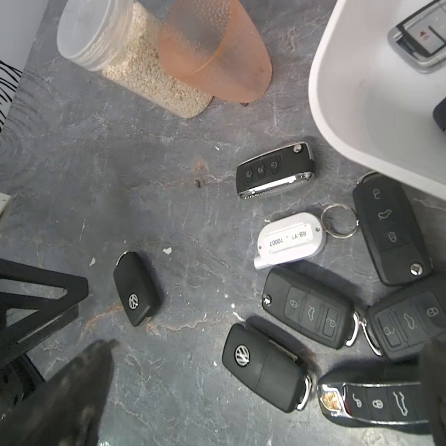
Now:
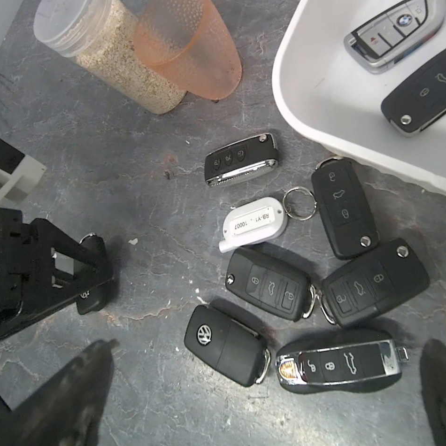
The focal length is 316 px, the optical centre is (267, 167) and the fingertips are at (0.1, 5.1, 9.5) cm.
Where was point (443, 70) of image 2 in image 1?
out of view
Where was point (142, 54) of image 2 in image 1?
[167, 62]
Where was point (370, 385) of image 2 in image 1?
[423, 428]
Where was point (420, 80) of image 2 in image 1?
out of view
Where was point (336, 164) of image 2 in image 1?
[380, 178]
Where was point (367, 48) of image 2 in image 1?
[416, 44]
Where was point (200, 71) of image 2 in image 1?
[228, 77]
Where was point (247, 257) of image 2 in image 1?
[284, 278]
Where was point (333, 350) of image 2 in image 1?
[380, 388]
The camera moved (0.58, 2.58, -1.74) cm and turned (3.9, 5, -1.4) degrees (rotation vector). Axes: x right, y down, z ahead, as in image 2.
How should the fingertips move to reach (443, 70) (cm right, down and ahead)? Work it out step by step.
In image 1: out of view, so can't triangulate
Depth by eye ≈ 21.2 cm
Right of the camera ≈ 11.9 cm
Down from the camera ≈ -6.1 cm
Offset = (right, down, depth) - fingertips = (11.9, -6.1, 21.2) - (0.1, 5.1, 9.5) = (11.8, -11.2, 11.7) cm
Between the fingers? no
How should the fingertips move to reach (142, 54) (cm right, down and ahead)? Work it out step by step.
In image 1: (167, 62)
Lens distortion: small
Corrected for the turn = (167, 62) rotated by (-3.9, -5, 1.4) degrees = (141, 80)
Disparity in y = 80 - 54 = 26 px
Pixels from centre = 80 - 167 = -87 px
Depth = (focal length × move down - pixels from centre × move ahead) / disparity = (316 × 2.58 - (-87) × (-1.74)) / 26 = (815.28 - 151.38) / 26 = 663.9 / 26 = 25.5 cm
Right of the camera ≈ -10.0 cm
Down from the camera ≈ -8.5 cm
Offset = (right, down, depth) - fingertips = (-10.0, -8.5, 25.5) - (0.1, 5.1, 9.5) = (-10.1, -13.6, 16.0) cm
Between the fingers? no
